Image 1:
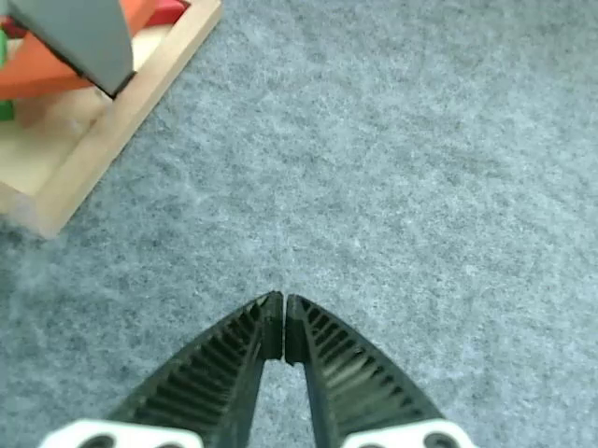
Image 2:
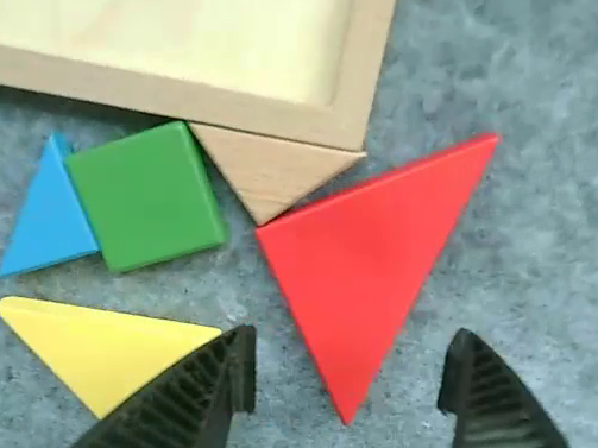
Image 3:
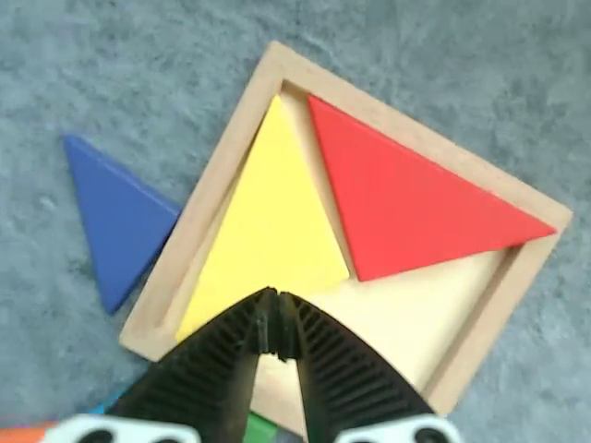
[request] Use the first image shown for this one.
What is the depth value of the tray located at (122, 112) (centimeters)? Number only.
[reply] 16.0
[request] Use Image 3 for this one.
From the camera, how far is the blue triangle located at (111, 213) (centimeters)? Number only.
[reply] 14.4
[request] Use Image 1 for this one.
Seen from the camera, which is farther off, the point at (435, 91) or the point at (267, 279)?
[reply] point at (435, 91)
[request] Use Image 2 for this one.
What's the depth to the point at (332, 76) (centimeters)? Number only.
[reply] 13.4
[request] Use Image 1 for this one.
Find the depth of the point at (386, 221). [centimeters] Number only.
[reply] 17.1
